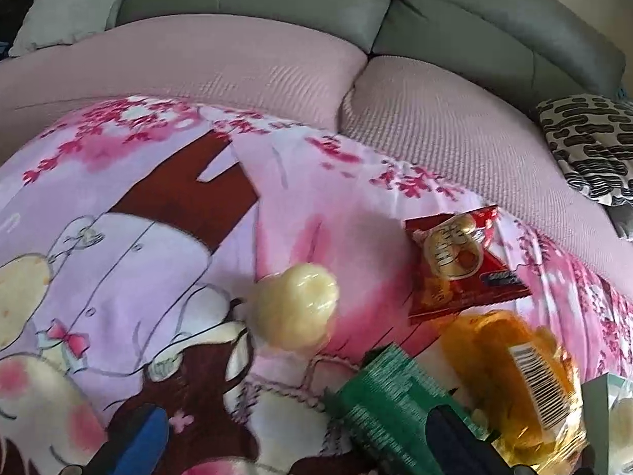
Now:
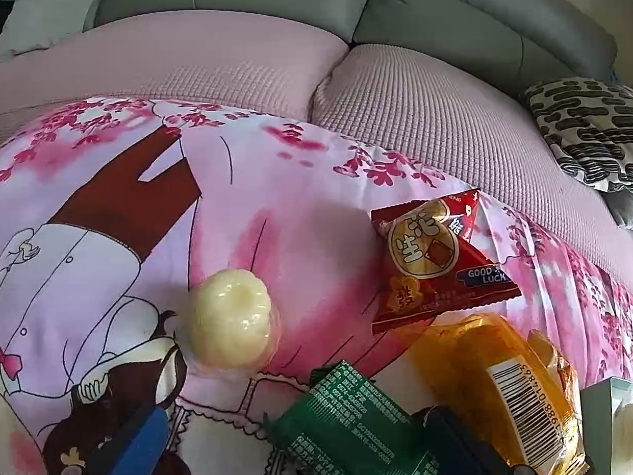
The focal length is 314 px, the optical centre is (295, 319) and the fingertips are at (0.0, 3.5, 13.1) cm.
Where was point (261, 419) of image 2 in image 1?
[321, 394]
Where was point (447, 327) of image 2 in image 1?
[473, 318]
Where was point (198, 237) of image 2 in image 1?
[260, 235]
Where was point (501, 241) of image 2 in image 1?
[512, 250]
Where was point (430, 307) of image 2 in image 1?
[457, 304]
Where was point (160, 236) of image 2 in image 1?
[227, 232]
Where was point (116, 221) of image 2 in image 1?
[181, 215]
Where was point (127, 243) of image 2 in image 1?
[195, 236]
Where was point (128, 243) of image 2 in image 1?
[196, 236]
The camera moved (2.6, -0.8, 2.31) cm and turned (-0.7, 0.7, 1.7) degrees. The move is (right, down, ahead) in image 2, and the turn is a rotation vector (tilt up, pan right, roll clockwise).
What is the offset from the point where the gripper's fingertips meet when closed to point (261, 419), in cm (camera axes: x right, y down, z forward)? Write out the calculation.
In image 1: (321, 394)
Lens distortion: small
With the camera's turn undone = (321, 394) rotated by (0.7, -0.7, -1.7) degrees = (319, 389)
Parallax in x = 319 − 261 = 58 px
Pixels from centre = 319 − 295 = 24 px
Depth = (focal length × move right − pixels from centre × move ahead) ÷ parallax = (314 × 2.6 − 24 × 2.31) ÷ 58 = (816.4 − 55.44) ÷ 58 = 760.96 ÷ 58 = 13.1 cm
Right of the camera ≈ -1.5 cm
Down from the camera ≈ 4.4 cm
From the fingertips = (right, down, depth) − fingertips = (-1.5, 4.4, 13.1) − (0.0, 3.5, 13.1) = (-1.5, 0.9, 0.0) cm
Is that point where the fingertips would close? yes
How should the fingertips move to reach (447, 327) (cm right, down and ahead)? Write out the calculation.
In image 1: (473, 318)
Lens distortion: too large to triangulate
Estimated depth ≈ 13.7 cm
Right of the camera ≈ 7.3 cm
Down from the camera ≈ 0.4 cm
From the fingertips = (right, down, depth) − fingertips = (7.3, 0.4, 13.7) − (0.0, 3.5, 13.1) = (7.3, -3.1, 0.6) cm
Is that point where the fingertips would close? no
